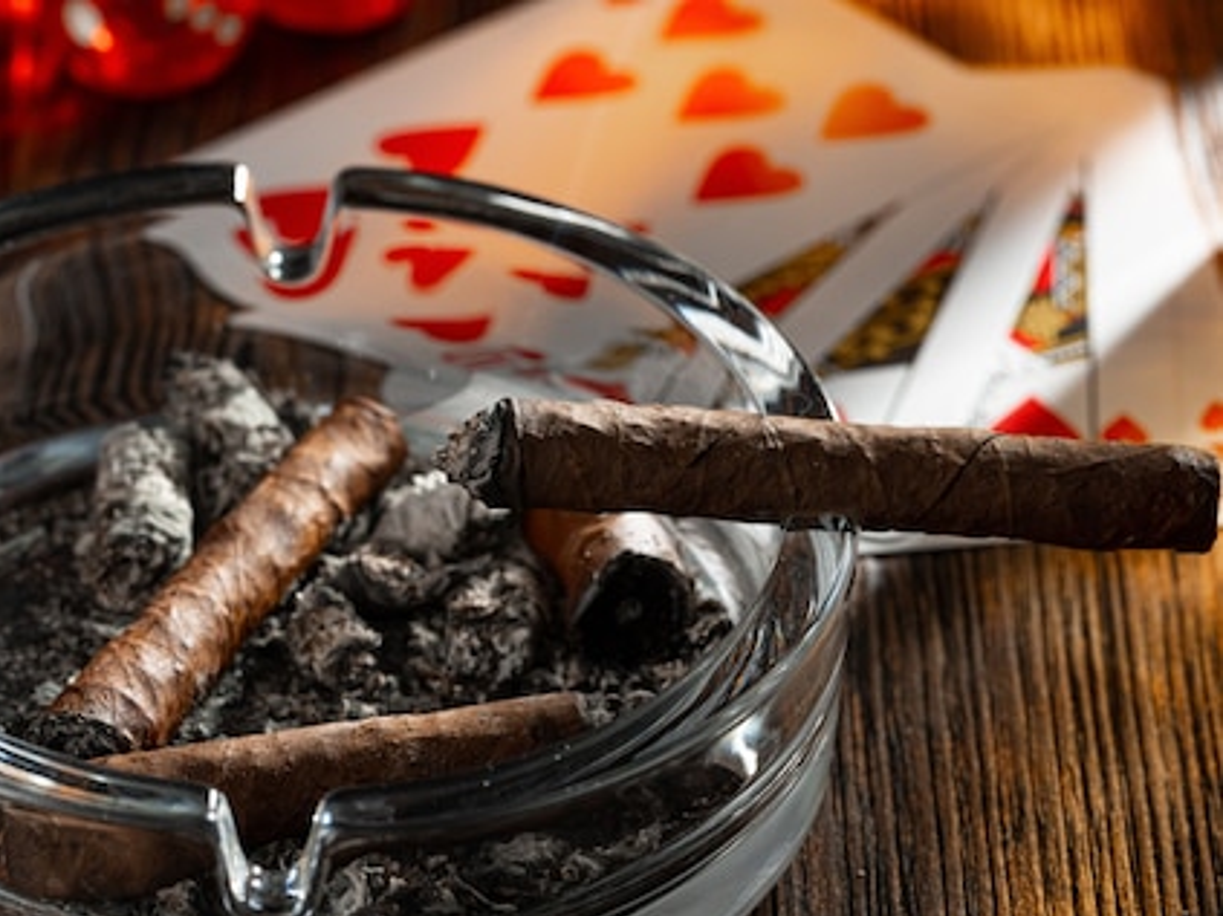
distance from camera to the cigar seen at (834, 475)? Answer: 45 centimeters
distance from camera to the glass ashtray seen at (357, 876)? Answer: 43 centimeters
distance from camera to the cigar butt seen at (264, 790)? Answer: 44 centimeters
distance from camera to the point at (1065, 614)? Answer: 50 centimeters
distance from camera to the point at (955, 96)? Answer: 60 centimeters
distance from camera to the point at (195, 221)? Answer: 52 centimeters
